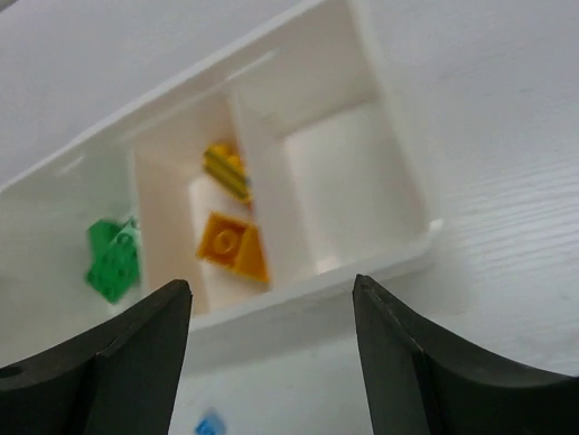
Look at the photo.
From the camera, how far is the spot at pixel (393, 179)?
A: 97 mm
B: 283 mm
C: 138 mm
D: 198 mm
B
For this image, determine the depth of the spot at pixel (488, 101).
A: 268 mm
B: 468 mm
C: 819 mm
A
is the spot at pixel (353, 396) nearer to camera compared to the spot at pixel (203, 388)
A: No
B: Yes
B
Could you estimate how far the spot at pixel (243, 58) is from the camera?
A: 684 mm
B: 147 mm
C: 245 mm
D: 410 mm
C
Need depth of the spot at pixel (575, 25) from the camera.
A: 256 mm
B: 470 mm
A
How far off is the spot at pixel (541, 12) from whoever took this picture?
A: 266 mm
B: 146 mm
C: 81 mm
A
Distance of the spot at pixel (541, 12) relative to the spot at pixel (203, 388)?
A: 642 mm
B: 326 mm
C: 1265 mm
B
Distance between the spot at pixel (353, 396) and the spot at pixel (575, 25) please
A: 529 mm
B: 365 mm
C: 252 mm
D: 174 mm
C
